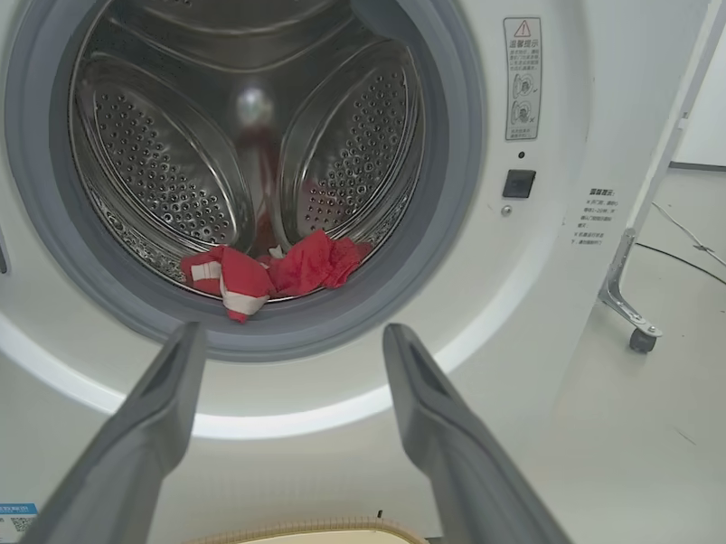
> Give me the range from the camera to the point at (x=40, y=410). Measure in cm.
32.4
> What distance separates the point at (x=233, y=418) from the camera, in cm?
38.7
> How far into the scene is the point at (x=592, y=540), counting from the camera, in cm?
59.3
